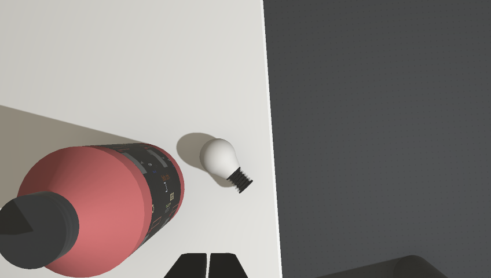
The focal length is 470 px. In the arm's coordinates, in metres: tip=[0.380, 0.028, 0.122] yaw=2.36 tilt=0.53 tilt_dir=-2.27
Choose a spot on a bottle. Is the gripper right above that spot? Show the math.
Bottle: at (90, 208)
Going straight down, the gripper lands at: (245, 181)
Gap right in the image ≈ -0.064 m
Gap up in the image ≈ 0.000 m
Image right, in the arm's axes = (cos(yaw), sin(yaw)) = (cos(2.36), sin(2.36)) = (-0.710, 0.704)
Image up, in the arm's axes = (-sin(yaw), cos(yaw)) = (-0.704, -0.710)
Move = gap right · image right + gap up · image up = -0.064 · (-0.710, 0.704) + 0.000 · (-0.704, -0.710) = (0.045, -0.045) m
Goal = tip + move = (0.380, 0.028) + (0.045, -0.045) = (0.425, -0.017) m
Length of the move = √(0.045² + (-0.045)²) = 0.064 m
Lined up (within 0.02 m)? 0.064 ≥ 0.02, so no
